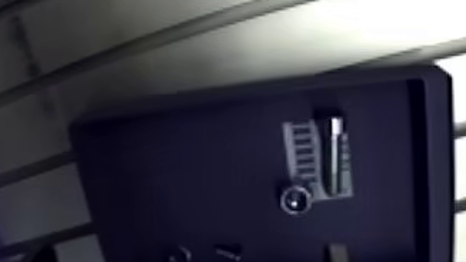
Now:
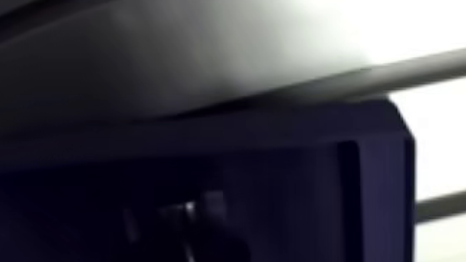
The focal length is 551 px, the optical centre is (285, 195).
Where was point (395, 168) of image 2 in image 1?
[442, 93]
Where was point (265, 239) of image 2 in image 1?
[367, 146]
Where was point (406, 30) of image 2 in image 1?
[441, 26]
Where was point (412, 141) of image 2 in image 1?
[450, 77]
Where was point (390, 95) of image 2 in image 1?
[434, 61]
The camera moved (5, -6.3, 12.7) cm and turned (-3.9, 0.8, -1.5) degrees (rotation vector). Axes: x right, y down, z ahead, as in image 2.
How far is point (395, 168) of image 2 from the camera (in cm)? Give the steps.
Match in image 1: (442, 93)
Lens distortion: too large to triangulate
Depth ≈ 14.7 cm
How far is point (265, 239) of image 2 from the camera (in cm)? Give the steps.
Match in image 1: (367, 146)
Lens distortion: small
Without the rotation = (367, 146) rotated by (3.9, -0.8, 1.5) degrees = (362, 110)
Shift in y = 110 − 239 = -129 px
Pixels from centre = 110 − 195 = -85 px
Depth = (focal length × move down − pixels from centre × move ahead) / shift = (551 × (-6.3) − (-85) × 12.7) / (-129) = (-3471.3 − (-1079.5)) / (-129) = -2391.8 / (-129) = 18.5 cm
